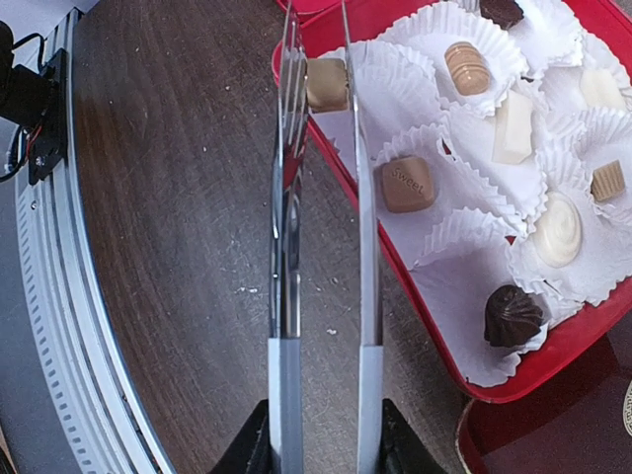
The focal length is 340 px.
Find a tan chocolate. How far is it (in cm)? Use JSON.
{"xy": [407, 180], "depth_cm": 16.1}
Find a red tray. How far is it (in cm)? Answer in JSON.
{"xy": [371, 17], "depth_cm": 15.2}
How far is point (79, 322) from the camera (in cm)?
22.4
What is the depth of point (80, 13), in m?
0.351
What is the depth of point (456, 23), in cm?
15.9
